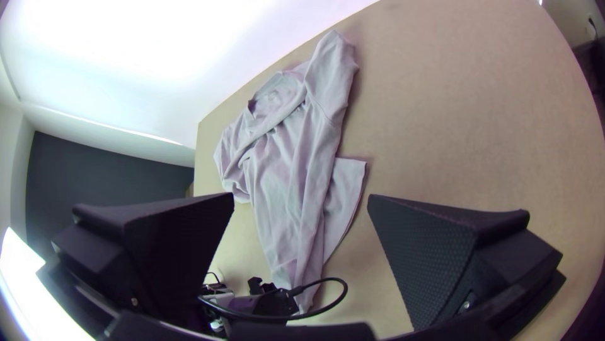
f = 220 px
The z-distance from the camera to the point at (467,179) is 23.1 centimeters.
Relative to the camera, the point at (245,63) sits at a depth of 61.3 centimeters.
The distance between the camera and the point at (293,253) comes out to 40.5 centimeters.
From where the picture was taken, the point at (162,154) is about 140.6 centimeters away.
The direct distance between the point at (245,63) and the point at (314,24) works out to 24.6 centimeters.
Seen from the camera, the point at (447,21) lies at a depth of 27.1 centimeters.
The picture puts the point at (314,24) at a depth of 48.4 centimeters.
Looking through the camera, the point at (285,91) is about 52.9 centimeters away.
